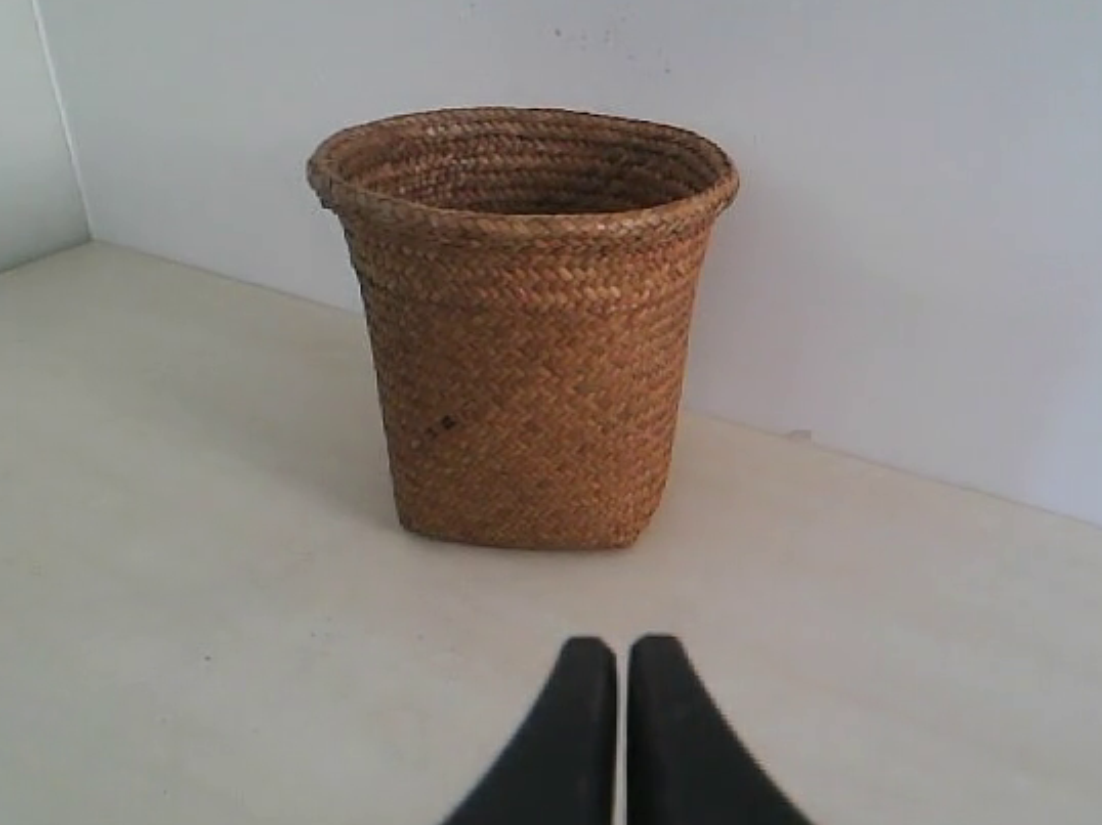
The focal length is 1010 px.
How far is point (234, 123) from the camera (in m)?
0.923
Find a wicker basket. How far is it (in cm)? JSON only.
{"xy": [527, 244], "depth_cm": 52.4}
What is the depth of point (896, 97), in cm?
63.3
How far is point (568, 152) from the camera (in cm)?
72.0
